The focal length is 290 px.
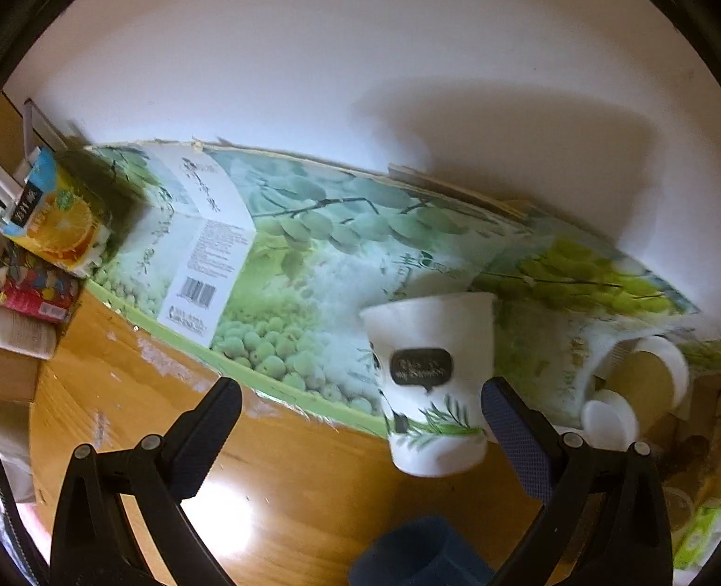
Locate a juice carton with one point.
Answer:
(54, 214)

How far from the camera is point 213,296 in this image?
19.2cm

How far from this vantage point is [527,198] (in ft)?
0.30

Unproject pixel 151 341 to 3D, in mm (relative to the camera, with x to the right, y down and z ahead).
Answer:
(-167, 38, 183)

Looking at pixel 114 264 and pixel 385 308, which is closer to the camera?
pixel 385 308

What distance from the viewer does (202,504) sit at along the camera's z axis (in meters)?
0.15

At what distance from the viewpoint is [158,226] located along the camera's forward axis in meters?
0.21

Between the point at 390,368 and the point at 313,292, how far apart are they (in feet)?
0.29

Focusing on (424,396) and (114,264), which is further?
(114,264)

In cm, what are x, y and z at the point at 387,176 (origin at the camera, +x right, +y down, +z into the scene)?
(1.1, -4.7, 10.8)

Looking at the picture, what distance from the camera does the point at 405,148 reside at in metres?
0.09

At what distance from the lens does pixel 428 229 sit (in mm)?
137

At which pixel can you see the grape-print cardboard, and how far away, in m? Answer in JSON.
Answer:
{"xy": [288, 266], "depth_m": 0.197}

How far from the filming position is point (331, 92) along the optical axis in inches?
3.07

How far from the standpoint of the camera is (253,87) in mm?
80

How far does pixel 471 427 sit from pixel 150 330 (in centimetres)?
23.3

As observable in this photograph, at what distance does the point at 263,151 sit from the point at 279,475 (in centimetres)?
18.9

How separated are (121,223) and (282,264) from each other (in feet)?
0.65
